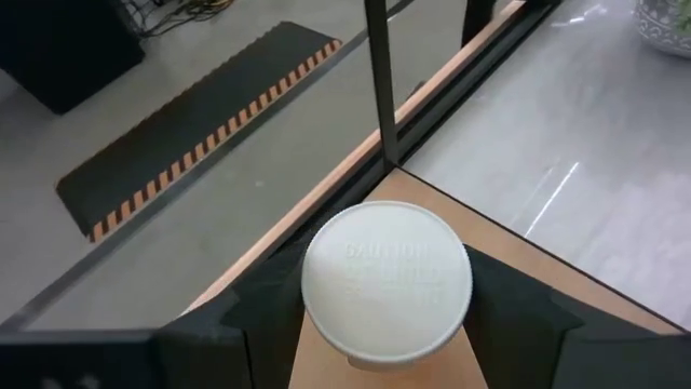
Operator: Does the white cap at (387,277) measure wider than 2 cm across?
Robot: yep
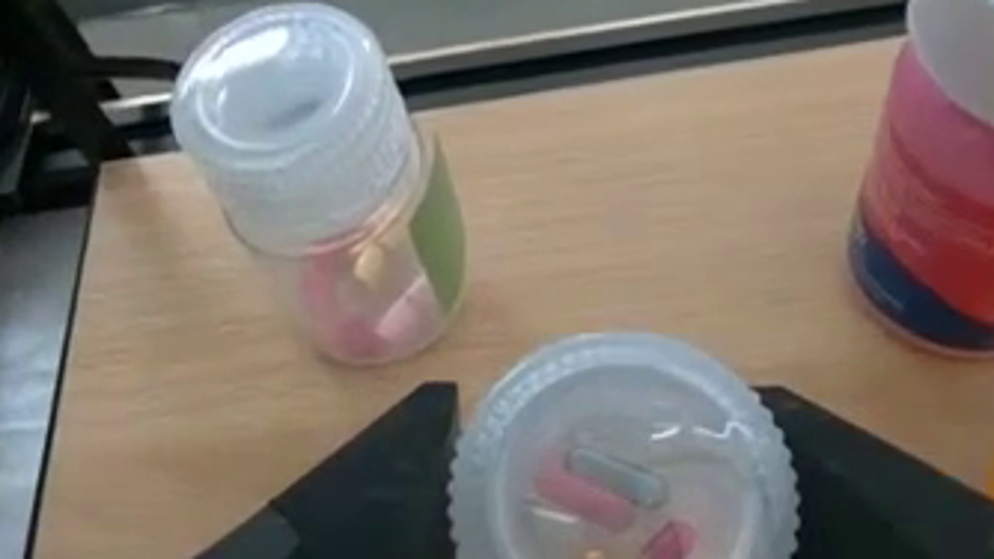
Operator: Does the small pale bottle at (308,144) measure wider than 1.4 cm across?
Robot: yep
